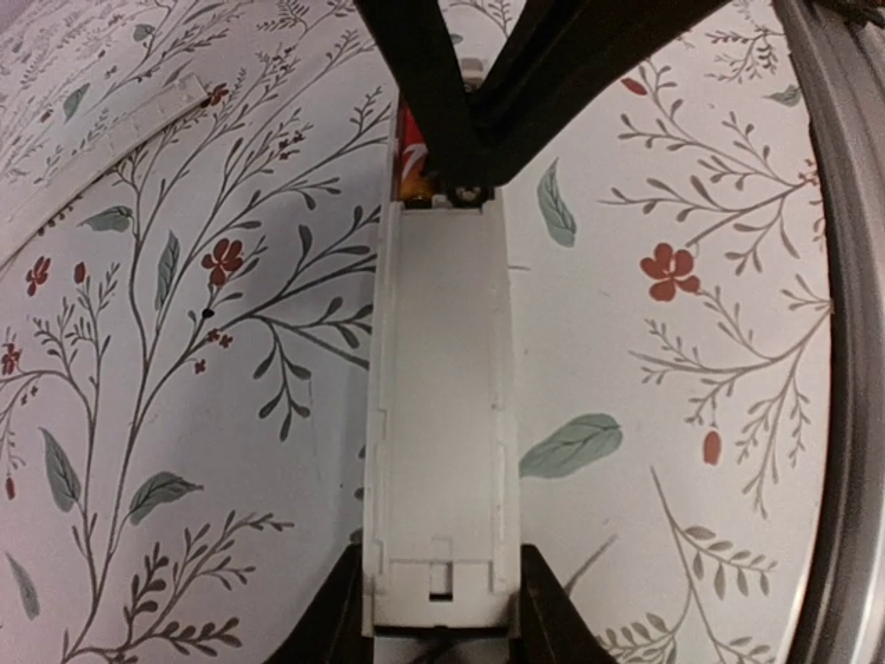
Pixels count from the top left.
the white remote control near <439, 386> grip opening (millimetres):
28
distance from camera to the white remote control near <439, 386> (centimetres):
8.9
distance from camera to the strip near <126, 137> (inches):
6.4
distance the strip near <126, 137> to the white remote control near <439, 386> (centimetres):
17.9
